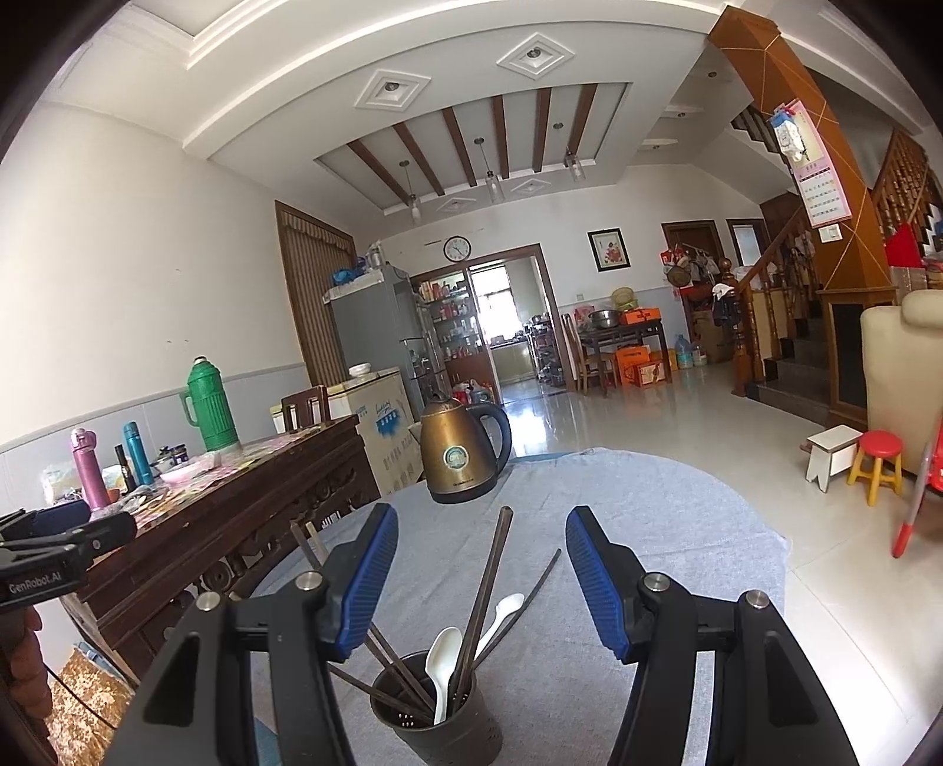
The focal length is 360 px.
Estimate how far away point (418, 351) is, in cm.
343.3
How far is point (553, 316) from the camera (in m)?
4.662
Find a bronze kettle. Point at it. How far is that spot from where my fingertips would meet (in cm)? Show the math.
Where the fingertips would meet: at (481, 515), depth: about 12.9 cm
Bronze kettle: at (460, 464), depth: about 75.9 cm
Ahead = object depth - fingertip depth = 75.9 - 12.9 = 63.0 cm
Right of the fingertips: about -3.9 cm
Down from the fingertips: about 6.5 cm
Straight-line distance = sqrt(ahead^2 + right^2 + down^2) = sqrt(63.0^2 + (-3.9)^2 + 6.5^2) = 63.5 cm
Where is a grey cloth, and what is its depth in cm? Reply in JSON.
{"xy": [554, 687], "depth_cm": 27.1}
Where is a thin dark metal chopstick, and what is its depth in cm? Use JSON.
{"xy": [476, 620], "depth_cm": 22.2}
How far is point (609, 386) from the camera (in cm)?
428.6
